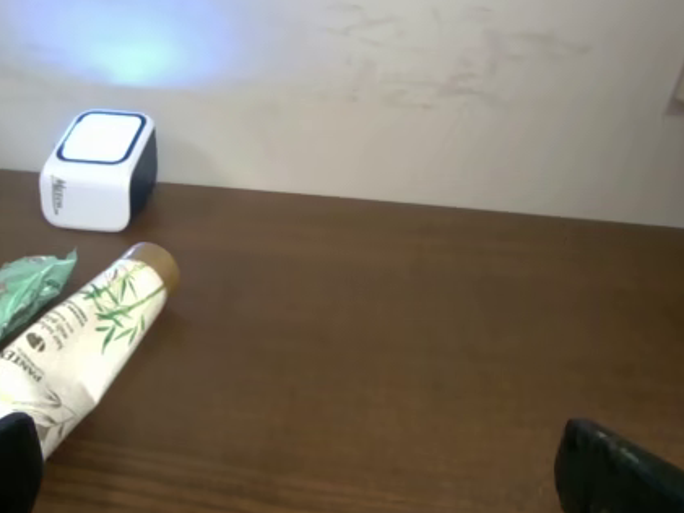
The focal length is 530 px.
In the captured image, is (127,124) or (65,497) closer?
(65,497)

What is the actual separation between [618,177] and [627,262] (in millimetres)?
113

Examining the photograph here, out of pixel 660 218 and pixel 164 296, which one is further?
pixel 660 218

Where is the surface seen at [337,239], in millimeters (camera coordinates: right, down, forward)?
(-6, -18, 540)

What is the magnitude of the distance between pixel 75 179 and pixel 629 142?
579 millimetres

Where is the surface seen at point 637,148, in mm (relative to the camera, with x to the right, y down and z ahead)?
(321, -118, 600)

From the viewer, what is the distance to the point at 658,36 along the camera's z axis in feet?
1.78

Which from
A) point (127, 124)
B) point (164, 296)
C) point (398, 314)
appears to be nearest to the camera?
point (164, 296)

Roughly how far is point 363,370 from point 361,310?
0.07 m

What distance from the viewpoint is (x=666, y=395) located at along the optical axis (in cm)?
38.2

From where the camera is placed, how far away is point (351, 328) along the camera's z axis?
1.353 ft

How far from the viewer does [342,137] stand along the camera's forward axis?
0.60m

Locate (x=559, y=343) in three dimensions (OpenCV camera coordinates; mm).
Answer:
(167, 67, 422)

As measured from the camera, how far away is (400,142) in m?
0.60

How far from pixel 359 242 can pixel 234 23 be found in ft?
0.87

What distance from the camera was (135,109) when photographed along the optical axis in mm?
588

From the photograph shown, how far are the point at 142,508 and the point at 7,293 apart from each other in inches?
7.27

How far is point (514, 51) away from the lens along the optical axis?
554 millimetres

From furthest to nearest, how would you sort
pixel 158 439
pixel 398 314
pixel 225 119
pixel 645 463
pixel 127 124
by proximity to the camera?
pixel 225 119 > pixel 127 124 > pixel 398 314 > pixel 158 439 > pixel 645 463

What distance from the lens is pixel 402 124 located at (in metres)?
0.59

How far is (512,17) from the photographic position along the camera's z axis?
537mm

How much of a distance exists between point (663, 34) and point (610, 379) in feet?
1.20

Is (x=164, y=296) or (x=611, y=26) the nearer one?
(x=164, y=296)
